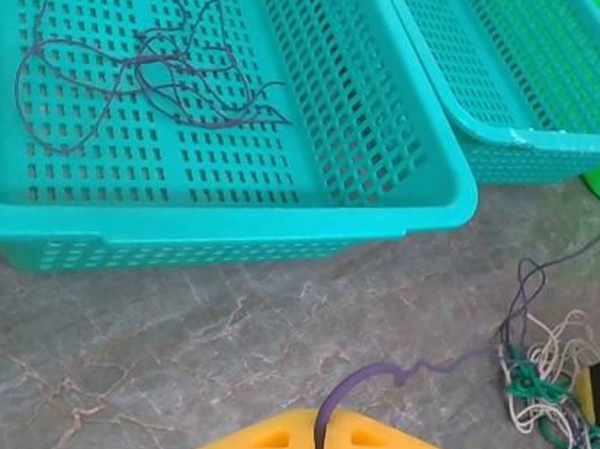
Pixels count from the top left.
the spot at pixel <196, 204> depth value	35.1 cm
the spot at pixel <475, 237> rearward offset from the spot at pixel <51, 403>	18.9 cm
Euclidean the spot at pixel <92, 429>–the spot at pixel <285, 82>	28.1 cm
